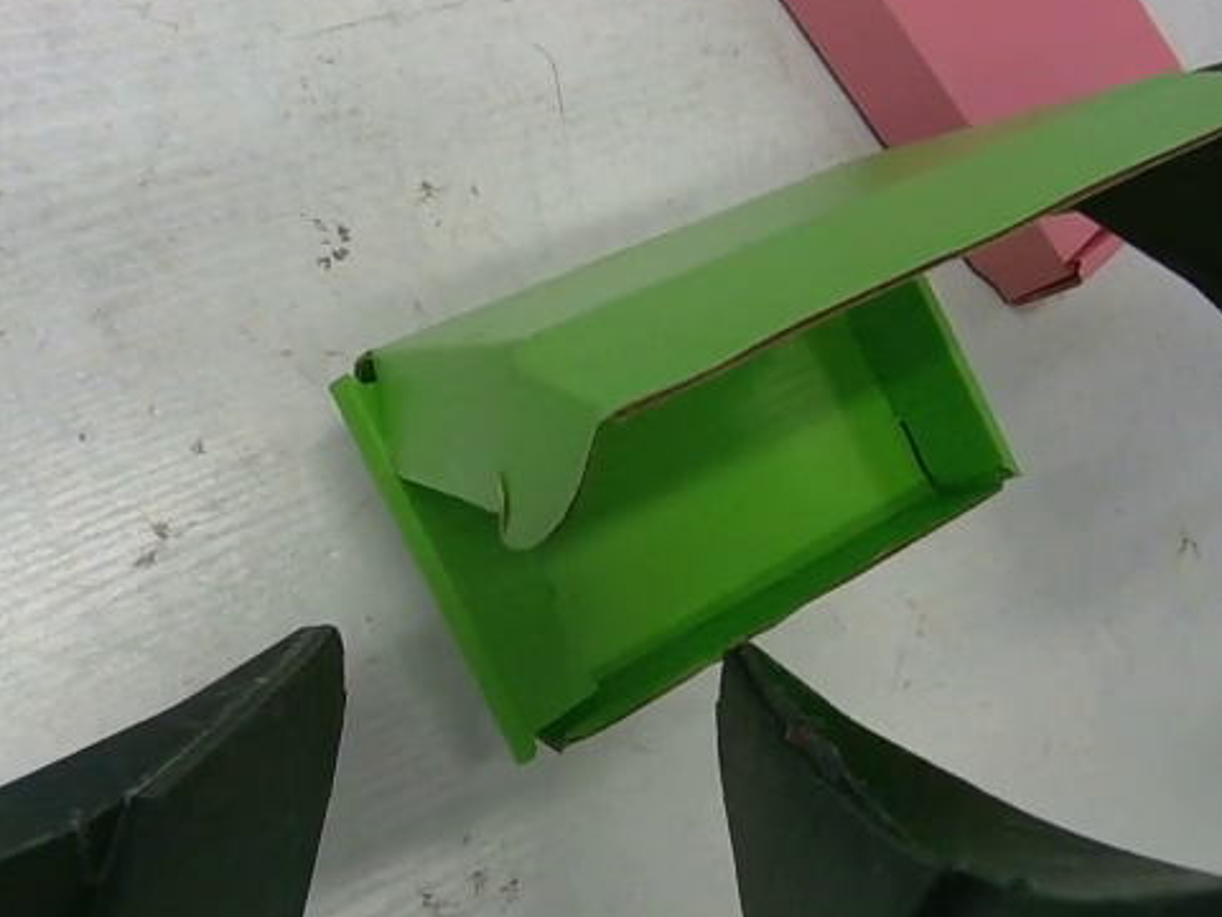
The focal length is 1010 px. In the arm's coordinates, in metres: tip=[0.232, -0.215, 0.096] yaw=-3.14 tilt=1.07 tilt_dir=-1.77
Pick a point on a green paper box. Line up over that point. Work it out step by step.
Green paper box: at (647, 454)
Where the gripper would land: (463, 664)
Offset right in the picture ~ 0.041 m
Offset up in the picture ~ 0.045 m
Picture right, in the arm's axes = (cos(yaw), sin(yaw)) = (cos(-3.14), sin(-3.14)) = (-1.000, -0.002)
Picture up, in the arm's axes = (-sin(yaw), cos(yaw)) = (0.002, -1.000)
Move = offset right * picture right + offset up * picture up = 0.041 * (-1.000, -0.002) + 0.045 * (0.002, -1.000) = (-0.041, -0.045) m
New position = tip + move = (0.232, -0.215) + (-0.041, -0.045) = (0.191, -0.260) m
Length of the move = sqrt((-0.041)**2 + (-0.045)**2) = 0.061 m
Lined up already (within 0.02 m)? 0.061 >= 0.02, so no
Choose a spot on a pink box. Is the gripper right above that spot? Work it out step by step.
Pink box: at (948, 24)
Where the gripper would land: (463, 664)
Offset right in the picture ~ 0.127 m
Offset up in the picture ~ 0.169 m
Picture right, in the arm's axes = (cos(yaw), sin(yaw)) = (cos(-3.14), sin(-3.14)) = (-1.000, -0.002)
Picture up, in the arm's axes = (-sin(yaw), cos(yaw)) = (0.002, -1.000)
Move = offset right * picture right + offset up * picture up = 0.127 * (-1.000, -0.002) + 0.169 * (0.002, -1.000) = (-0.127, -0.169) m
New position = tip + move = (0.232, -0.215) + (-0.127, -0.169) = (0.105, -0.384) m
Length of the move = sqrt((-0.127)**2 + (-0.169)**2) = 0.211 m
Lined up (within 0.02 m)? 0.211 >= 0.02, so no
